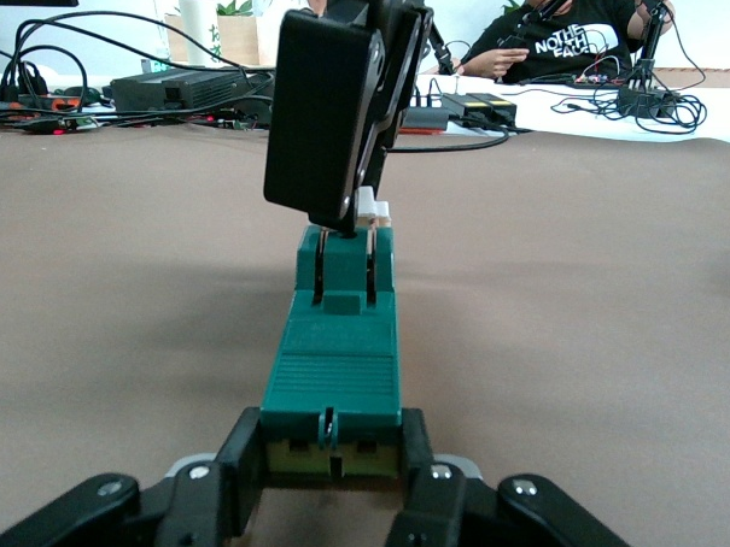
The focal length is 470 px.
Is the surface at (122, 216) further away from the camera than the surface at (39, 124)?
No
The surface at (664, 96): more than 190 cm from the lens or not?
No
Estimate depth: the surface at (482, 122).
66.9 cm
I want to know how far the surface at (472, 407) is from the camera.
17.9 cm
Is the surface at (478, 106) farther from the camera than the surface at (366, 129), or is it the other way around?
The surface at (478, 106)
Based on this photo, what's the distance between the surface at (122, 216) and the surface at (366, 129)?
25.0 cm
